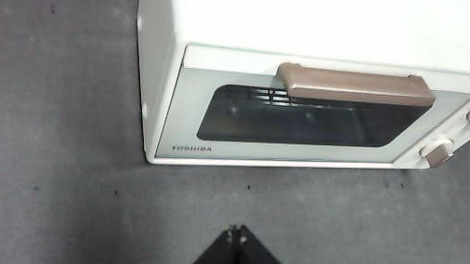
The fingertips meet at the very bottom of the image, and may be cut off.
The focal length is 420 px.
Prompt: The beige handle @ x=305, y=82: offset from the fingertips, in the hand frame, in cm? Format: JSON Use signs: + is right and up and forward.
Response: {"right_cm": 5.0, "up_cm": 1.1, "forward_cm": 21.0}

